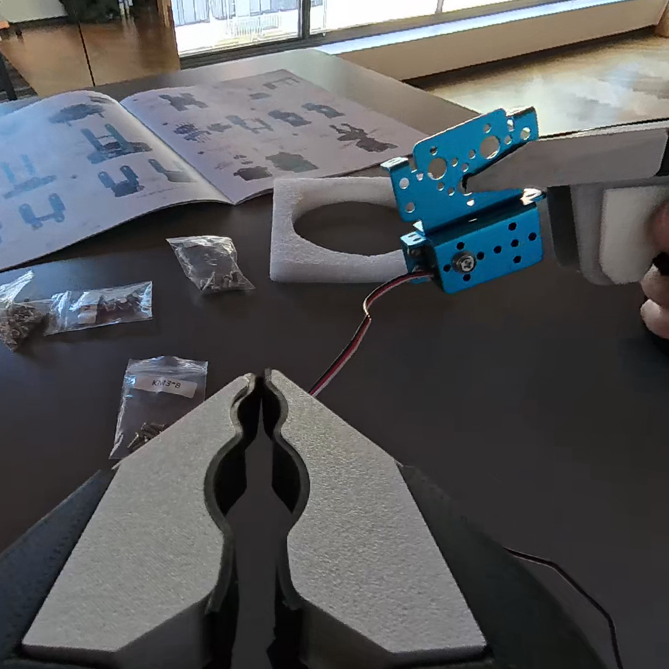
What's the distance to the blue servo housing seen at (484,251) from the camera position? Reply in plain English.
It's about 22.9 cm away.
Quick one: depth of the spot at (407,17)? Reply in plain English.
Close to 438.0 cm.
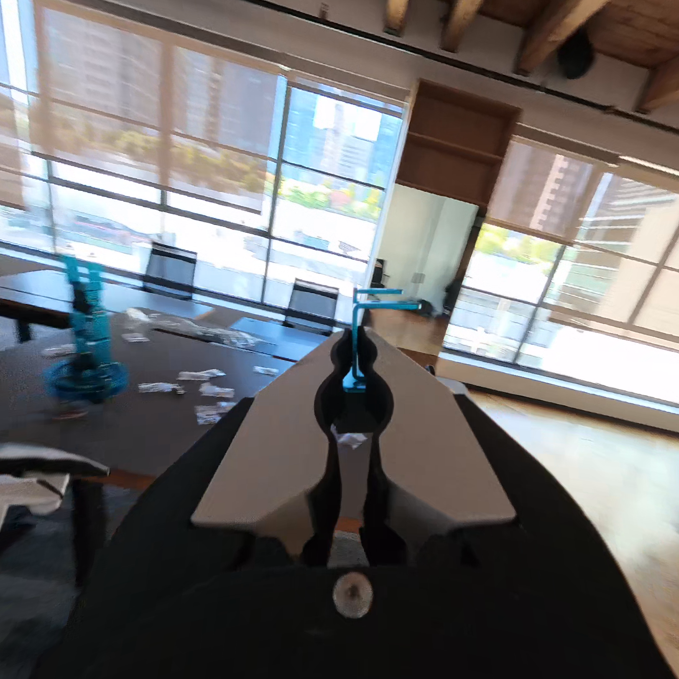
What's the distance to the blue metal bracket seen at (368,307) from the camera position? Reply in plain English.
It's about 13.7 cm away.
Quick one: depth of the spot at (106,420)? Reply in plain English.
Close to 64.4 cm.
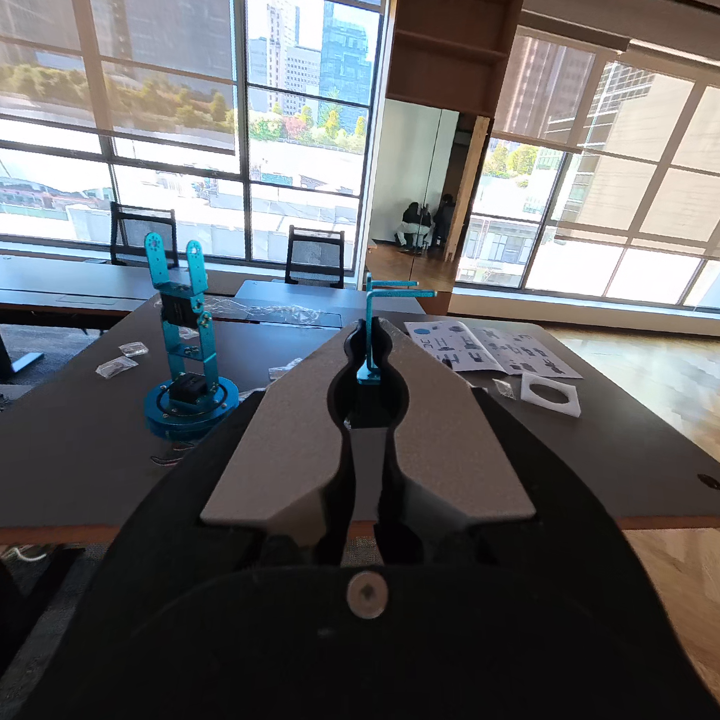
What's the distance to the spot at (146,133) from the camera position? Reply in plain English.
It's about 325.7 cm away.
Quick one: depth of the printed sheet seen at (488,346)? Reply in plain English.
Close to 95.9 cm.
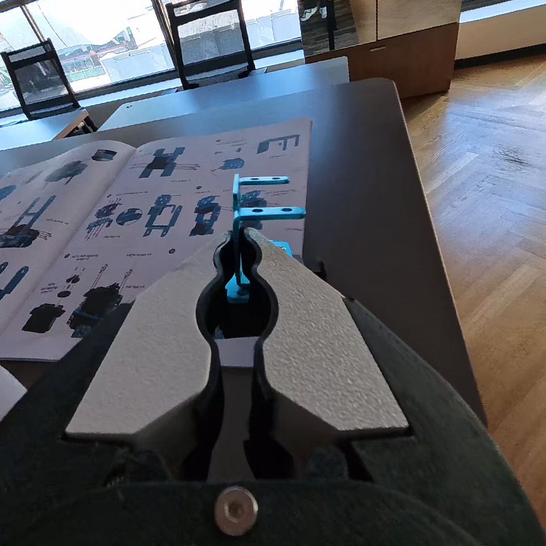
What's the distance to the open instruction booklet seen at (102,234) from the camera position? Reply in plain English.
It's about 29.4 cm away.
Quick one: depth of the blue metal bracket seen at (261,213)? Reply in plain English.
Close to 12.3 cm.
